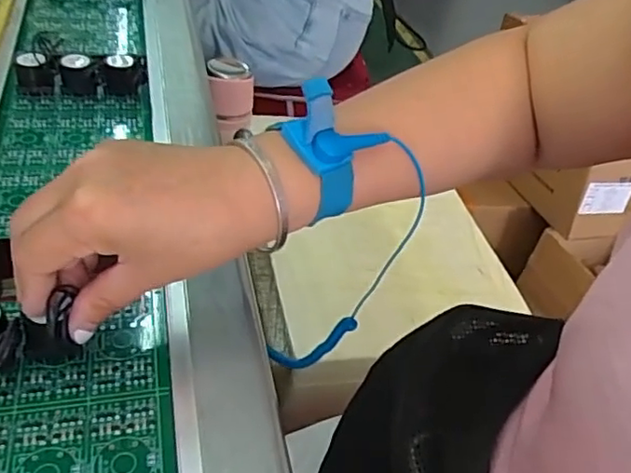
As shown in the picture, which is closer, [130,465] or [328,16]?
[130,465]

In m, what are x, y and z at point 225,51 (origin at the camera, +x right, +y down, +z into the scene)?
(-0.157, -0.321, 1.040)

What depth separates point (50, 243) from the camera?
0.245m

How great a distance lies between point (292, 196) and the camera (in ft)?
0.929

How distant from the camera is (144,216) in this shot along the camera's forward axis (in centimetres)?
24.9

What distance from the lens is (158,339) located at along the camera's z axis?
1.034ft

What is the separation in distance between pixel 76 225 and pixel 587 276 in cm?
105.1

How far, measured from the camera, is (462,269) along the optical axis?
709 mm

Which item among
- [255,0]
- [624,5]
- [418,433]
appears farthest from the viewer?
[255,0]

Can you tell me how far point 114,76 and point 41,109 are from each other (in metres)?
0.060

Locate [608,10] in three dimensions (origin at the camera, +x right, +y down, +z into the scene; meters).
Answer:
(0.143, -0.110, 0.293)

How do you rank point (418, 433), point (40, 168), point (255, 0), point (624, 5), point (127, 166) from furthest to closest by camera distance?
1. point (255, 0)
2. point (40, 168)
3. point (418, 433)
4. point (624, 5)
5. point (127, 166)

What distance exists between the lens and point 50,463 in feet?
0.853

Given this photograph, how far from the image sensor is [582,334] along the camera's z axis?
270mm

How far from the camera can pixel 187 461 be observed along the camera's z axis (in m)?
0.264

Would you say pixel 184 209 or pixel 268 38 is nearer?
pixel 184 209

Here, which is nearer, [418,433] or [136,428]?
[136,428]

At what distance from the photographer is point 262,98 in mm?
1128

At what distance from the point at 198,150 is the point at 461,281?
19.05 inches

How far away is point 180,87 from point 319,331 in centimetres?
27.5

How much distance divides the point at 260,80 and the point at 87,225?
0.884 metres

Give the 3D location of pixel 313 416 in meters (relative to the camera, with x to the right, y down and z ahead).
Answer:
(-0.002, 0.182, 0.607)

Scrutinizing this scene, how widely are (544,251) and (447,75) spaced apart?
0.880 m
